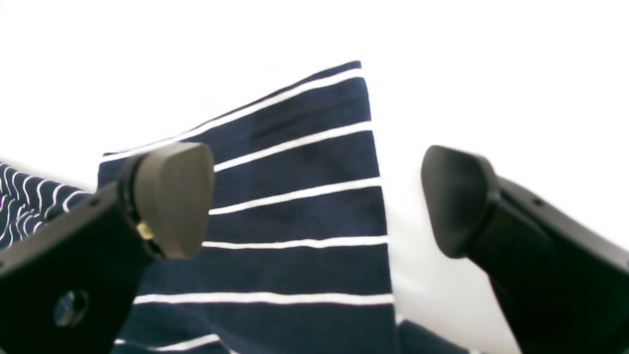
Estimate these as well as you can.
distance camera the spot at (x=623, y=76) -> I'd estimate 11cm.
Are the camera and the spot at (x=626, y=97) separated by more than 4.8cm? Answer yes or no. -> Yes.
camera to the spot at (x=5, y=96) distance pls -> Roughly 29cm.
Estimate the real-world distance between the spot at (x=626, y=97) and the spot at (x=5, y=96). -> My estimate is 51cm.
